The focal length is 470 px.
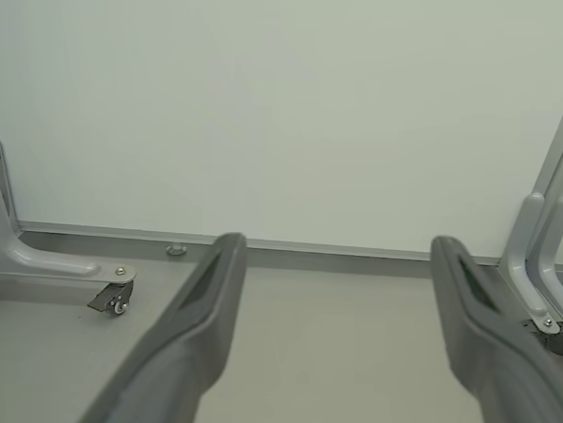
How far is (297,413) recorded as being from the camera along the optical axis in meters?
0.66

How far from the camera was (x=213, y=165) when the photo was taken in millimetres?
813

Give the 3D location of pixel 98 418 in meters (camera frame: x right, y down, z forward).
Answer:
(-0.026, 0.030, 0.068)

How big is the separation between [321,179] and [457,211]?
0.27 m

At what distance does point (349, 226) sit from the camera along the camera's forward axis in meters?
0.88

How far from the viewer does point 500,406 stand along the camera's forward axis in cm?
6.7

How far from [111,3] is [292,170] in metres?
0.37

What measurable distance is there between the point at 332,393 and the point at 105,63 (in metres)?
0.60

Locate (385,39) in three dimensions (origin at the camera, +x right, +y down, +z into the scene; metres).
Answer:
(0.162, -0.266, 0.715)

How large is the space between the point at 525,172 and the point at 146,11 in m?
0.69

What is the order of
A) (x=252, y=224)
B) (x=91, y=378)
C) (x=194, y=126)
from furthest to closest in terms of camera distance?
(x=252, y=224) > (x=194, y=126) > (x=91, y=378)

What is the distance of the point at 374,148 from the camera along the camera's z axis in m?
0.80

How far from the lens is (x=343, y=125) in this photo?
78.2 cm

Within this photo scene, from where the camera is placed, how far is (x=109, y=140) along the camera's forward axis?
788 millimetres

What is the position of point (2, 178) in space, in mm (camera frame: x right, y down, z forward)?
(-457, -54, 802)

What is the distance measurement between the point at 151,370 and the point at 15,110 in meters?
0.81

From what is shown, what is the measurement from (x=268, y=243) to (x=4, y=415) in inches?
18.85

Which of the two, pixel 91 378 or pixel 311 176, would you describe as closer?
pixel 91 378

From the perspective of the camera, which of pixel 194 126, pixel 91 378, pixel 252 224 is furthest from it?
pixel 252 224

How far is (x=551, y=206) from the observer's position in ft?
2.81

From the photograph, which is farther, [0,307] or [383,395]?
[0,307]

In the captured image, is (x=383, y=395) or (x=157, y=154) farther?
(x=157, y=154)

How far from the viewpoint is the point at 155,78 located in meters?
0.74
